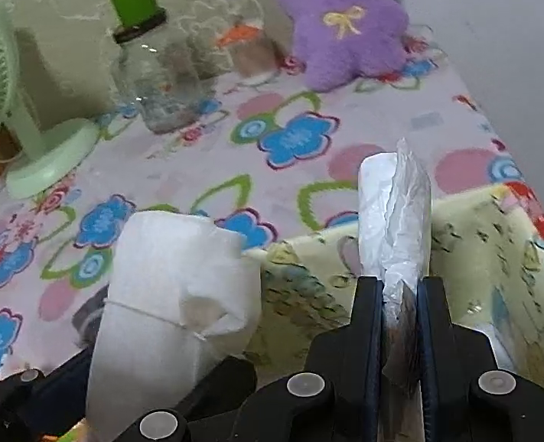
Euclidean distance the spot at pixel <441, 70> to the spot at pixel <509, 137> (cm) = 32
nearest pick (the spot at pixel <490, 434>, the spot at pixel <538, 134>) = spot at pixel <490, 434>
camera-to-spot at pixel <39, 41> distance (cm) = 65
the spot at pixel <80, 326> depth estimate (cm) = 32
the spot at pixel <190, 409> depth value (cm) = 12
